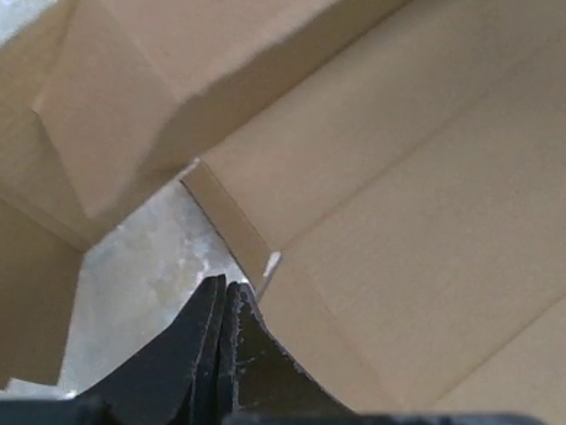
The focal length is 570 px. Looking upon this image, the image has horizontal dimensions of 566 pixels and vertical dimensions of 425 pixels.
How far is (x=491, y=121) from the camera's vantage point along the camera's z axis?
236 millimetres

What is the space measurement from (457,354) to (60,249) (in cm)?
16.3

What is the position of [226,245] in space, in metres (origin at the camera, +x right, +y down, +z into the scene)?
(-0.022, 0.012, 0.218)

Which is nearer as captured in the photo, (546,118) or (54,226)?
(54,226)

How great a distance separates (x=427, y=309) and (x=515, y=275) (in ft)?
0.137

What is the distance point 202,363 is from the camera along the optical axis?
0.091 metres

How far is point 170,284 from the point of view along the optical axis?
21.5 cm

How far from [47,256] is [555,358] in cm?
21.0

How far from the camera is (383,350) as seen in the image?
234mm

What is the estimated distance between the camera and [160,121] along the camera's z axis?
0.382 ft

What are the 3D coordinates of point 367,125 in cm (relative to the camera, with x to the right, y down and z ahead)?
(3.3, -3.4, 22.5)

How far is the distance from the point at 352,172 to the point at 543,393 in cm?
12.7

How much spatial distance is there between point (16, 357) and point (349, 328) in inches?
4.90

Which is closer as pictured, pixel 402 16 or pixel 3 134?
pixel 3 134

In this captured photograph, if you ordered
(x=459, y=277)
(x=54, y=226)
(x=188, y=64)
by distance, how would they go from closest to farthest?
1. (x=188, y=64)
2. (x=54, y=226)
3. (x=459, y=277)

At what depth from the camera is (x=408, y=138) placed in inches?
9.03

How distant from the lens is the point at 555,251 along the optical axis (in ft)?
0.808

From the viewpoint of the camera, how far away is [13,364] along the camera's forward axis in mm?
162

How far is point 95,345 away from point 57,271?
4.1 cm

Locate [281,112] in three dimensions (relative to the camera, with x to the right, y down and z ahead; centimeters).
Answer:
(-0.1, -3.8, 21.7)

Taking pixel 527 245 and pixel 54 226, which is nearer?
pixel 54 226

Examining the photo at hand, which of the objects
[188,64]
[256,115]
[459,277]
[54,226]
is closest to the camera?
[188,64]

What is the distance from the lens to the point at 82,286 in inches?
8.20
